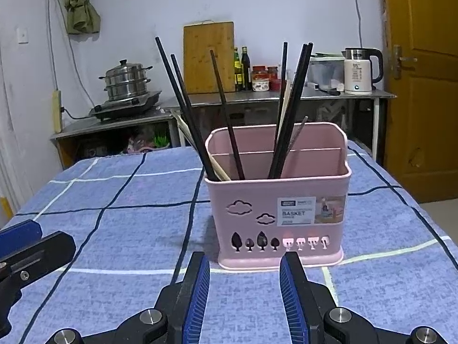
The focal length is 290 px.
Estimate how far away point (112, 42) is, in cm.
158.3
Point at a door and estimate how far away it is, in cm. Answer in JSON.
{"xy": [428, 61], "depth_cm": 128.3}
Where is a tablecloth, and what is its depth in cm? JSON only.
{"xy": [132, 231], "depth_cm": 41.3}
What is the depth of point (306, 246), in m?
0.310
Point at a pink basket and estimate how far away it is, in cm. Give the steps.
Position in the image: (276, 202)
Edges: (210, 200), (347, 192)
Span in the image = sqrt((347 - 210)**2 + (200 - 192)**2) = 137 px
Physical span ~ 13.9 cm
Distance from the camera = focal length * physical span / span in the image = 290 * 13.9 / 137 = 29.4 cm
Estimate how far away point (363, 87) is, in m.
1.287
